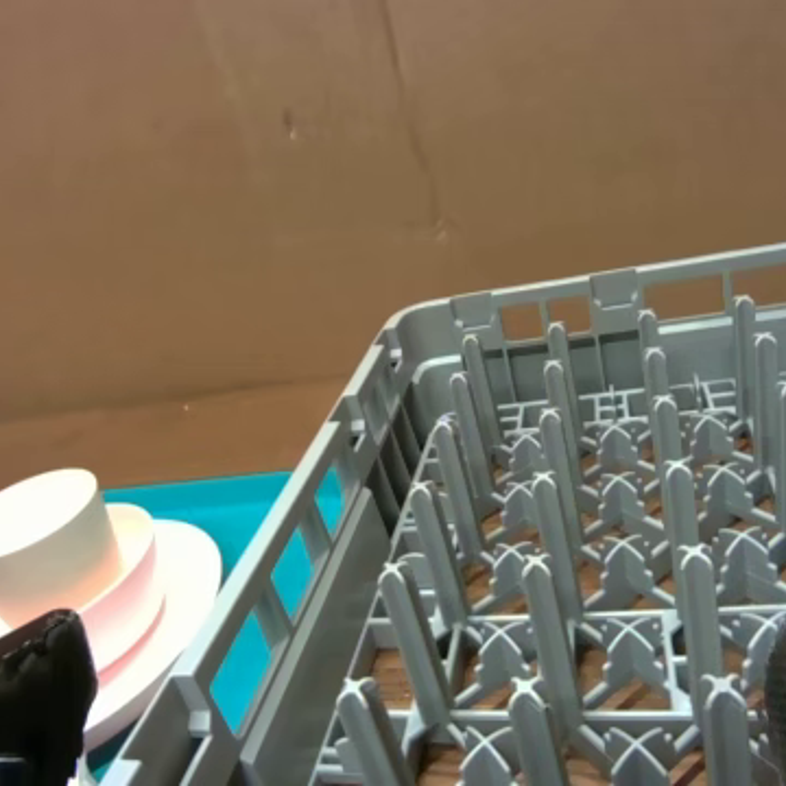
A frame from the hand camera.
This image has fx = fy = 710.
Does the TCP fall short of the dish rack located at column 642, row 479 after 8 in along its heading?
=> yes
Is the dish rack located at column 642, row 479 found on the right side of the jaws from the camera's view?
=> yes
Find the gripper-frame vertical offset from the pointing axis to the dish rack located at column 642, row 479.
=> 5.7 in down
